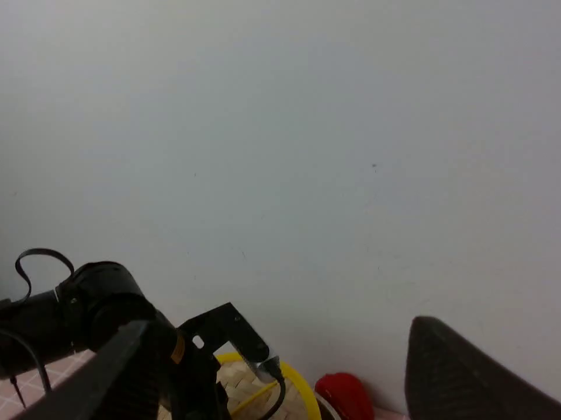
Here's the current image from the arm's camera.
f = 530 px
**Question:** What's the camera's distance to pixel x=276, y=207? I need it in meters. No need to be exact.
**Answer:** 0.72 m.

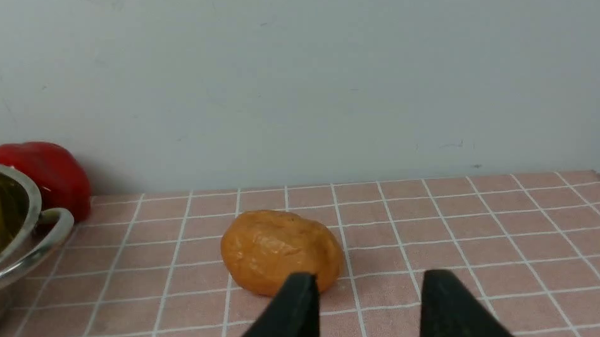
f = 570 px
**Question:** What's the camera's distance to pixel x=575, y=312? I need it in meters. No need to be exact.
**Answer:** 0.38 m.

